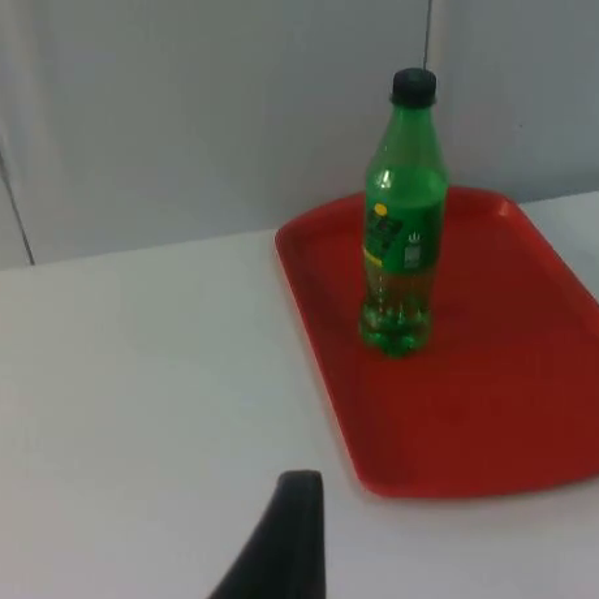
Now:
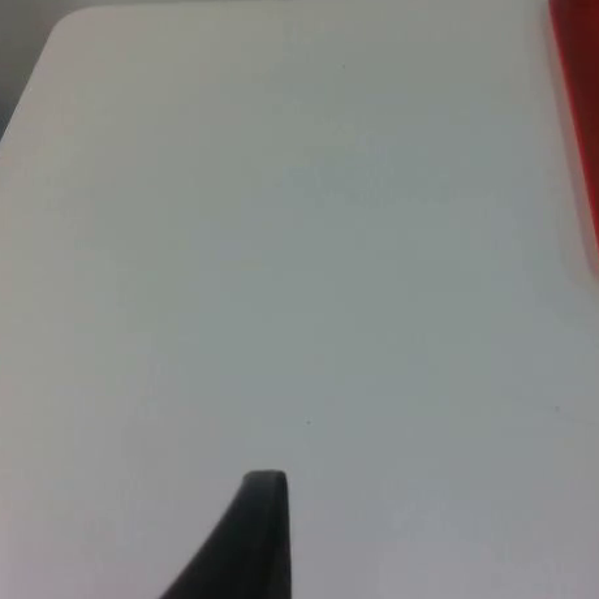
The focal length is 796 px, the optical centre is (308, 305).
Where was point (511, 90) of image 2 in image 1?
[257, 327]
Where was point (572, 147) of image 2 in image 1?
[318, 374]
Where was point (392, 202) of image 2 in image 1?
[169, 457]
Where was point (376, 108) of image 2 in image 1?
[140, 363]
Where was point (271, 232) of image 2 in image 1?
[53, 514]
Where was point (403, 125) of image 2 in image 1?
[167, 377]
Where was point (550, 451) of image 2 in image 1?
out of view
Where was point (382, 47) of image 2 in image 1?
[136, 302]
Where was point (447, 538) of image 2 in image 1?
out of view
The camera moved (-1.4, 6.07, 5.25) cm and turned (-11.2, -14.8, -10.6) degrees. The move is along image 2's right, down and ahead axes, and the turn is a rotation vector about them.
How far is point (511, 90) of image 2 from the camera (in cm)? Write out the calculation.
Same point in image 1: (257, 327)
Lens distortion: small
Corrected for the turn = (257, 327) rotated by (11.2, 14.8, 10.6) degrees = (476, 179)
Parallax in y = 179 − 90 = 89 px
Pixels from centre = 179 − 305 = -126 px
Depth = (focal length × move down − pixels from centre × move ahead) / parallax = (796 × 6.07 − (-126) × 5.25) / 89 = (4831.72 − (-661.5)) / 89 = 5493.22 / 89 = 61.7 cm
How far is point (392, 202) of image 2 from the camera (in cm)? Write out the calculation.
Same point in image 1: (169, 457)
Lens distortion: small
Corrected for the turn = (169, 457) rotated by (11.2, 14.8, 10.6) degrees = (366, 290)
Parallax in y = 290 − 202 = 88 px
Pixels from centre = 290 − 305 = -15 px
Depth = (focal length × move down − pixels from centre × move ahead) / parallax = (796 × 6.07 − (-15) × 5.25) / 88 = (4831.72 − (-78.75)) / 88 = 4910.47 / 88 = 55.8 cm
